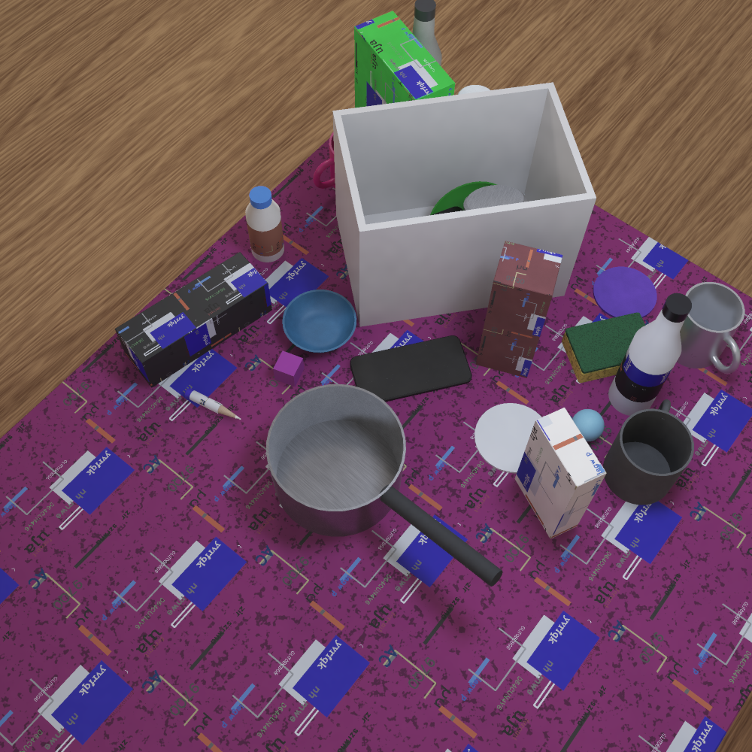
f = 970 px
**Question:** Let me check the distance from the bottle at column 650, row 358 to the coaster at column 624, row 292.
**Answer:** 0.24 m

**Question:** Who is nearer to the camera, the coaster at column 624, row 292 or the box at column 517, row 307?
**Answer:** the box

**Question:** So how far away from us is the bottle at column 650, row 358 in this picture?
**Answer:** 1.19 m

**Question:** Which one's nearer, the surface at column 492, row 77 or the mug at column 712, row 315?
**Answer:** the mug at column 712, row 315

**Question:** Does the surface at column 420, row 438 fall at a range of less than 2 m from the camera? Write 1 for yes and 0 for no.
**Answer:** 1

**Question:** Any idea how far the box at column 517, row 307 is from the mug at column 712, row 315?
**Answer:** 0.33 m

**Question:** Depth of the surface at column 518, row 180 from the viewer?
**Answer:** 1.46 m

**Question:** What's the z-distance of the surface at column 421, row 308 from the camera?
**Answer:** 1.37 m

